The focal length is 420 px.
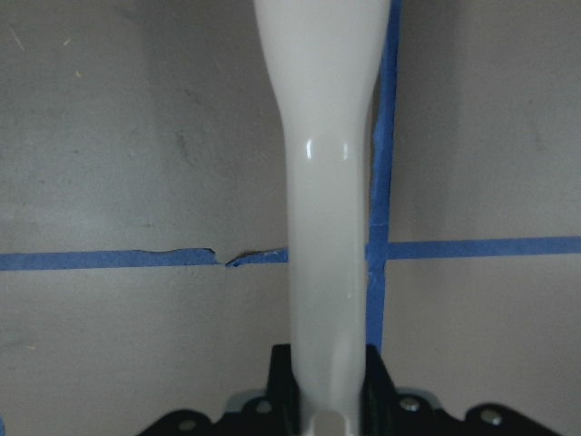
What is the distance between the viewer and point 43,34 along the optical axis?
0.176 meters

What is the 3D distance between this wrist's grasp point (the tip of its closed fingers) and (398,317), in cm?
8.7

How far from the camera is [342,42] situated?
12.2 cm

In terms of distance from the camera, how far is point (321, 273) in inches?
5.14

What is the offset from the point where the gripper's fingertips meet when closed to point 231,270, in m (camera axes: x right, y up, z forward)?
(-0.044, 0.031, 0.062)

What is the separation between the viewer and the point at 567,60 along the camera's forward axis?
179 mm

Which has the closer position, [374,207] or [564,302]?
[374,207]

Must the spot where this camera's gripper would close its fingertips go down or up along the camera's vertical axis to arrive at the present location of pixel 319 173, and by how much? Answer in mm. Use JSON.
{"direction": "up", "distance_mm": 72}

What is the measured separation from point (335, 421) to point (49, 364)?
0.643 ft

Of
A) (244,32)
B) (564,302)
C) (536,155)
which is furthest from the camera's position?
(564,302)

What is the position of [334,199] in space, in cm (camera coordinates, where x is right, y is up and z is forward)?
(1.3, 0.6, 12.8)

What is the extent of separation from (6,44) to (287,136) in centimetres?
13.7

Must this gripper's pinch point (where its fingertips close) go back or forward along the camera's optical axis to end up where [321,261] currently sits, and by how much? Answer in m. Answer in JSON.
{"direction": "back", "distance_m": 0.030}

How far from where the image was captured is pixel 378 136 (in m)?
0.193

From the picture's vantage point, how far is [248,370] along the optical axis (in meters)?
0.250

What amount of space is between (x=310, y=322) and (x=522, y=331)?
16.6 cm

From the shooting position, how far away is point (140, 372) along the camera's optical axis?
0.823ft

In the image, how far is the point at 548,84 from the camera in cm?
18.3

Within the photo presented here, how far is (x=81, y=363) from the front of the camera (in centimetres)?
24.8

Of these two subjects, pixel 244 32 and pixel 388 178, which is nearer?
pixel 244 32

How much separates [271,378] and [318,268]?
1.48 inches

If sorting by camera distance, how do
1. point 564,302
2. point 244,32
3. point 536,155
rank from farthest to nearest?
point 564,302 → point 536,155 → point 244,32

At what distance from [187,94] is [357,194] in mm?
99

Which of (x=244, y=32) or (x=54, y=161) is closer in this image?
(x=244, y=32)

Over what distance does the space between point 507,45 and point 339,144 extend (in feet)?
0.344

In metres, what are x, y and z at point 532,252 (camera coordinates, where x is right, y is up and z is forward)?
(0.124, -0.017, 0.217)

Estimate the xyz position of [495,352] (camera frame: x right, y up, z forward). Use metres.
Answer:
(0.118, -0.077, 0.244)
